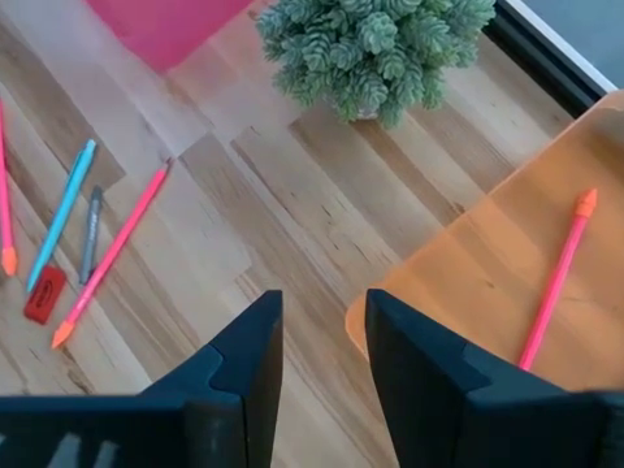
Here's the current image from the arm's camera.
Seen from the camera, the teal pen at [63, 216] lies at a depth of 14 inches.
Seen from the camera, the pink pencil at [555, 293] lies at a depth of 13 inches.
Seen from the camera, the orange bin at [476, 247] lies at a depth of 14 inches.
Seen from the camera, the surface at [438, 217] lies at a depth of 14 inches.
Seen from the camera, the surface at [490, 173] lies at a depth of 14 inches.
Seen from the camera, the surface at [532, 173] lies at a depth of 14 inches.
